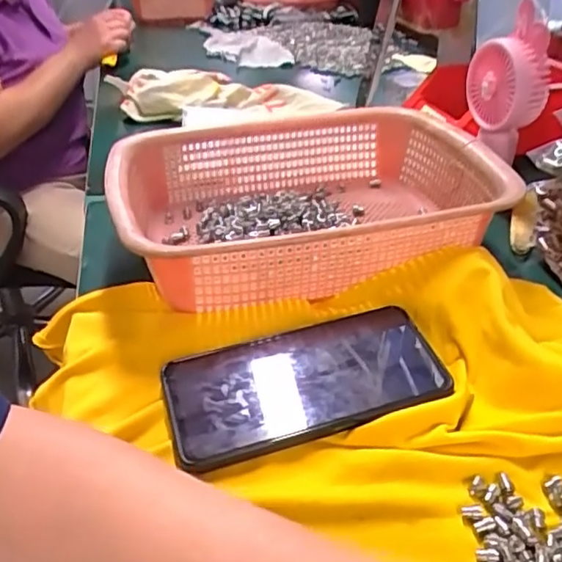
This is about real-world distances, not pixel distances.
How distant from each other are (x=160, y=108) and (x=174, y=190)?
26.2 centimetres

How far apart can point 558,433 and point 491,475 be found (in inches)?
1.89

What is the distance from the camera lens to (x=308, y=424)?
327 mm

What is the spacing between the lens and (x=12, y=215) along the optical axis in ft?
3.244

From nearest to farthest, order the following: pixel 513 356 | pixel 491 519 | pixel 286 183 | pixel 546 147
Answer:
pixel 491 519 < pixel 513 356 < pixel 546 147 < pixel 286 183

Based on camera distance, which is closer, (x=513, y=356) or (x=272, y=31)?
(x=513, y=356)

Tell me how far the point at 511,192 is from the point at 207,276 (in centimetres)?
21.6

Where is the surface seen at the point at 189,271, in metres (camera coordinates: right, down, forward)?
(-0.057, -0.006, 0.367)

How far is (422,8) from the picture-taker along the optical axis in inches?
25.81

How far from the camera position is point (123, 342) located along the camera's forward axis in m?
0.396

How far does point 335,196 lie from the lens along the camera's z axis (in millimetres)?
544

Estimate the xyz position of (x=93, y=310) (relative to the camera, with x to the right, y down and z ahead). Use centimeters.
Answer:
(-13.5, 2.1, 42.3)

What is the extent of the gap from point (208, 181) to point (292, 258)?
203mm

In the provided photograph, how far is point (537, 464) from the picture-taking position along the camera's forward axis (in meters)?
0.315

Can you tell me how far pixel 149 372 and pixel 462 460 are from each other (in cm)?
19.3

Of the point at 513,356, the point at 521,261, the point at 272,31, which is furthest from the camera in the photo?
the point at 272,31

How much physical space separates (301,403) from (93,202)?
1.087 ft

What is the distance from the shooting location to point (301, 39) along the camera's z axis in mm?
1119

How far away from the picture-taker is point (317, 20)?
3.959 feet

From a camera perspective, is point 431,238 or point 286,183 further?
point 286,183

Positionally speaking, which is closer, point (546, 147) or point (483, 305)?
point (483, 305)

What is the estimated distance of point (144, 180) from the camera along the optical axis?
49.9cm

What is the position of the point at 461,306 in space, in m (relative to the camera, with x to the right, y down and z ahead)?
(0.115, 0.016, 0.376)
